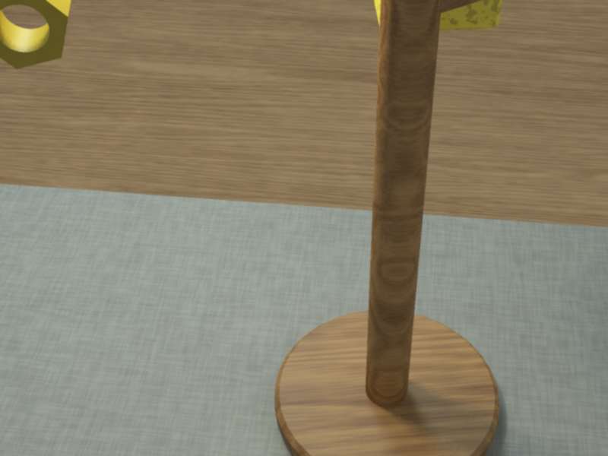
1. Which is closer to the camera if you compare the point at x=400, y=327 and the point at x=460, y=146?
It's the point at x=400, y=327.
2. I'm trying to tell which is farther from the camera, the point at x=360, y=422 or the point at x=28, y=121.
The point at x=28, y=121 is further away.
3. In this picture, how far from the camera is the point at x=375, y=40?
7.7 feet or so.
